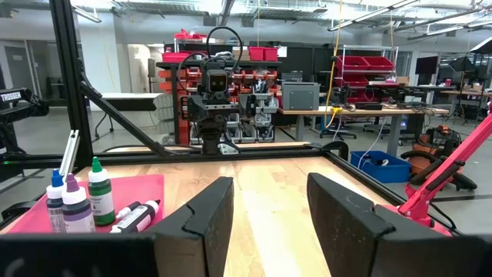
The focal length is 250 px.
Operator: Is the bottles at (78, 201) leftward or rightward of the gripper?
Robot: left
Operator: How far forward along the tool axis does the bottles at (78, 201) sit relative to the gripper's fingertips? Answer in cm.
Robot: 19.6
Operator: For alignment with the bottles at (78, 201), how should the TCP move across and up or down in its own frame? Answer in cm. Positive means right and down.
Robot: (-24.7, 14.6)
